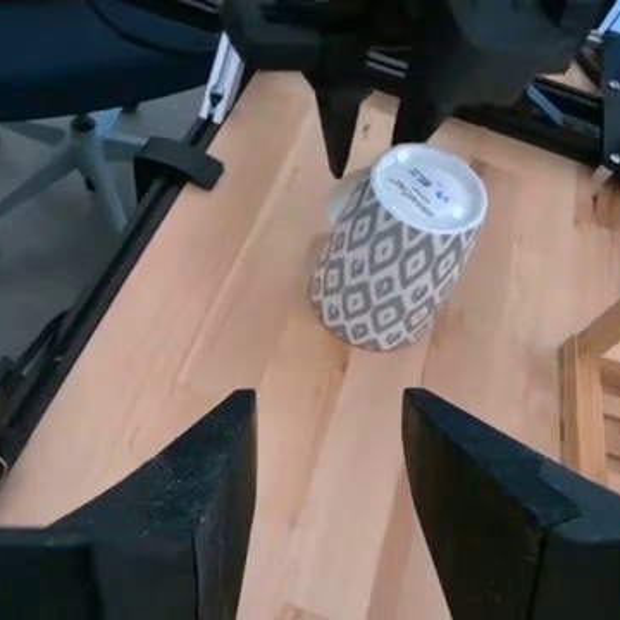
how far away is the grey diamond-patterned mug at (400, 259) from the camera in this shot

29.1 cm or so.

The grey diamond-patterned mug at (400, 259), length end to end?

12.5 cm.

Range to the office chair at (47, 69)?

Maybe 84.9 cm.

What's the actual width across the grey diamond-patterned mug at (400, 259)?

That'd be about 7.7 cm.

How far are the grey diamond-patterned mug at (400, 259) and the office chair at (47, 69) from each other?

The distance is about 78.0 cm.

